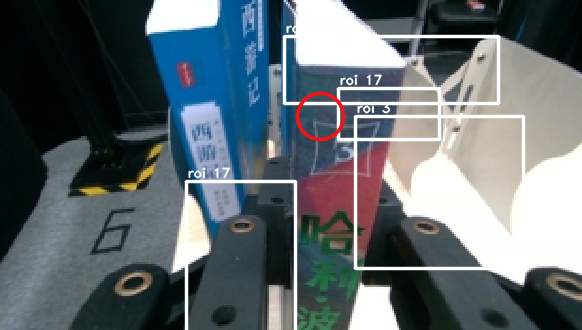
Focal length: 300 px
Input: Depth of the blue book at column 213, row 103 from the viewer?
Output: 14.6cm.
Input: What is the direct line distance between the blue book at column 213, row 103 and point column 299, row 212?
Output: 9.9cm.
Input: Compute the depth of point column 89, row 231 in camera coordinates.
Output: 114.3cm.
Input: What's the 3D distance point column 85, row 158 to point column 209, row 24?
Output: 170.9cm.
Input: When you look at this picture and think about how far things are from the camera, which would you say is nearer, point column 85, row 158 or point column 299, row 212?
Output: Point column 299, row 212.
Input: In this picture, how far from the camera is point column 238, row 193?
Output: 18.3cm.
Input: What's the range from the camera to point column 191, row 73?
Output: 13.5cm.
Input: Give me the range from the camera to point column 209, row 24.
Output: 12.5cm.
